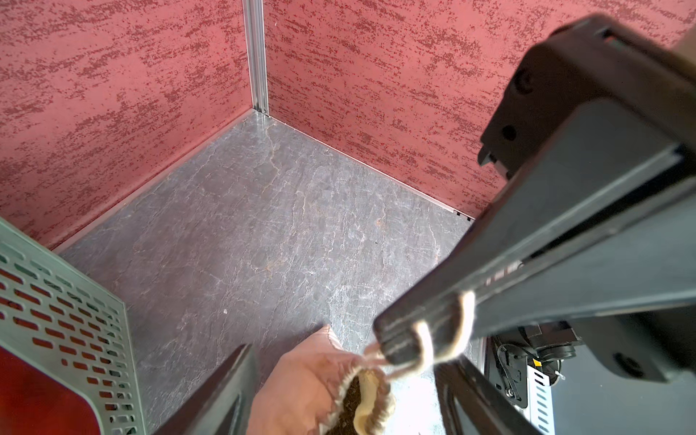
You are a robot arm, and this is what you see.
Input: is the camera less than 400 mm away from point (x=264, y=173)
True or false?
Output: false
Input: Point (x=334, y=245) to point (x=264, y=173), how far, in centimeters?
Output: around 23.9 cm
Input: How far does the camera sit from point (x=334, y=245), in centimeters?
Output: around 51.2 cm
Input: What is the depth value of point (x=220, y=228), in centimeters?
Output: around 48.1 cm
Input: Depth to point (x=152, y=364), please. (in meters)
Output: around 0.344 m
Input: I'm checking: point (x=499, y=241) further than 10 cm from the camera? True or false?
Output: false
